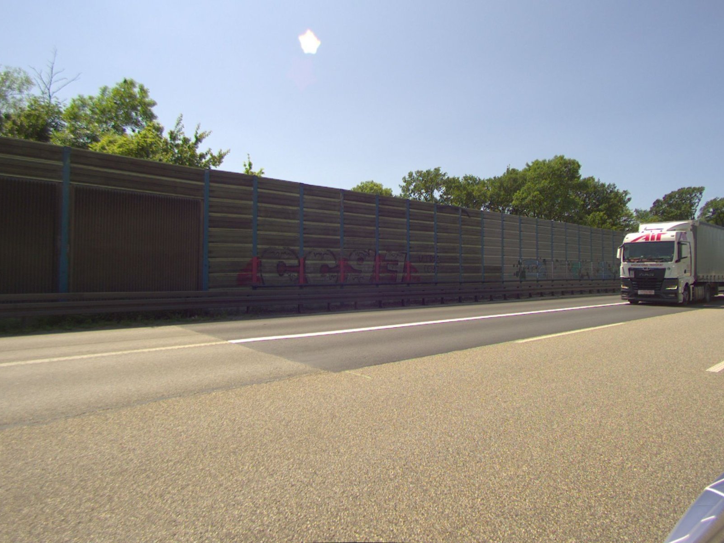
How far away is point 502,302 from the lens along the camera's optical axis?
21757 mm

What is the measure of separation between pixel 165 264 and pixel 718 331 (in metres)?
15.6

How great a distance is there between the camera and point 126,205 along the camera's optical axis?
44.6 ft

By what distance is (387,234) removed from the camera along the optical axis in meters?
20.6

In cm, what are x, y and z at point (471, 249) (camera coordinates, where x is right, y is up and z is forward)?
(604, 116, 2472)

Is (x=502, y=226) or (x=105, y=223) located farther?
(x=502, y=226)

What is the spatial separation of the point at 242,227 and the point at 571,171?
70.1 m

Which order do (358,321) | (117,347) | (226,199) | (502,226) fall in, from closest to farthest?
(117,347) < (358,321) < (226,199) < (502,226)

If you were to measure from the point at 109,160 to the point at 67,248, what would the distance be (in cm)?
279

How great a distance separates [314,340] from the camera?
952 cm

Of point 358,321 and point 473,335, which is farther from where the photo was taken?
point 358,321

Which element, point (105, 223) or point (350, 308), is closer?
point (105, 223)

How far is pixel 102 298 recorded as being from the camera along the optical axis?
42.8ft

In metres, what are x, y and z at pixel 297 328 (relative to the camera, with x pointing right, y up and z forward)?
(-1.66, -1.41, 11.65)

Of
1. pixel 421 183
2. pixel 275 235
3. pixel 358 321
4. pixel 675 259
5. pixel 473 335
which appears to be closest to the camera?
pixel 473 335

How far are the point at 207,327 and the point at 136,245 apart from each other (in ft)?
13.4

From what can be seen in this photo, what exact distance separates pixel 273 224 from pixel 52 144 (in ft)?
23.3

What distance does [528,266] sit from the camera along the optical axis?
28.4 meters

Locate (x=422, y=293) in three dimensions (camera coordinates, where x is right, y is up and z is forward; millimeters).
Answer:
(2690, -965, 19978)

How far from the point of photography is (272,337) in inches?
408

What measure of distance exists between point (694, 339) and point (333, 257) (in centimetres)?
1232

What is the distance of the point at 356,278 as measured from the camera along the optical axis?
764 inches

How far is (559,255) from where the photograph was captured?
3098cm
